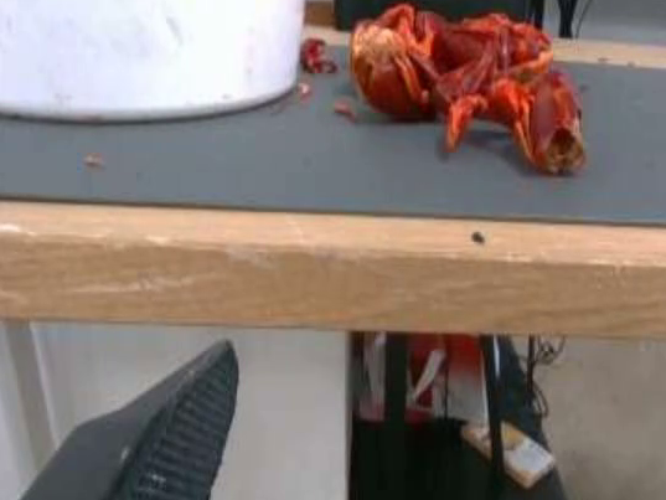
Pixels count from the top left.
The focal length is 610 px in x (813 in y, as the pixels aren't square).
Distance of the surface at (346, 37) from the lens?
about 67.4 cm
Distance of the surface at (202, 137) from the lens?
about 28.9 cm
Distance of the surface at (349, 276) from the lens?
about 19.4 cm
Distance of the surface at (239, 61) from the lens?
about 31.8 cm
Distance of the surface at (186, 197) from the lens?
about 22.5 cm
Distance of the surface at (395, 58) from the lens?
about 30.7 cm
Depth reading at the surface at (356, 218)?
about 21.4 cm
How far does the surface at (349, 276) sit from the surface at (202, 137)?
about 12.3 cm
